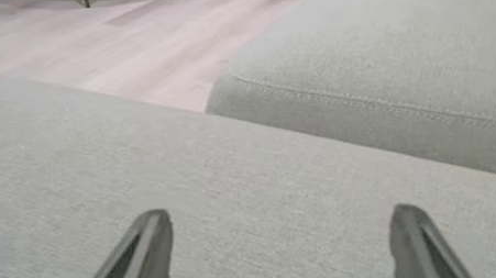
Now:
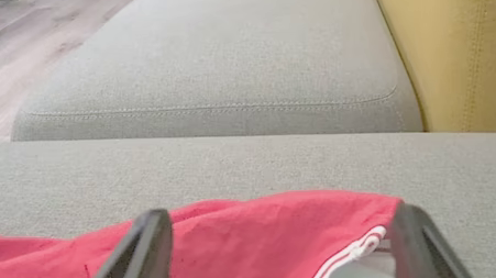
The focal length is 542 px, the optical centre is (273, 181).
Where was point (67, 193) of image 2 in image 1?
[268, 233]
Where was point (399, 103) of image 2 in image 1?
out of view
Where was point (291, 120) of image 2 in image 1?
out of view
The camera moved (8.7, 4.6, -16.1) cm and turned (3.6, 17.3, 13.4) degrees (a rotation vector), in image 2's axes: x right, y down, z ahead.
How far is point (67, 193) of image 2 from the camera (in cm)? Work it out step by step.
Same point in image 1: (268, 233)
Lens distortion: small
Corrected for the turn = (268, 233) rotated by (-3.6, -17.3, -13.4) degrees = (117, 290)
Parallax in y = 290 - 193 = 97 px
Pixels from centre = 290 - 181 = 109 px
Depth = (focal length × move down - pixels from centre × move ahead) / parallax = (542 × 4.6 - 109 × (-16.1)) / 97 = (2493.2 - (-1754.9)) / 97 = 4248.1 / 97 = 43.8 cm
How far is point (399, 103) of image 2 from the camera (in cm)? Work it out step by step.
Same point in image 1: out of view, so can't triangulate
Depth by eye ≈ 70.6 cm
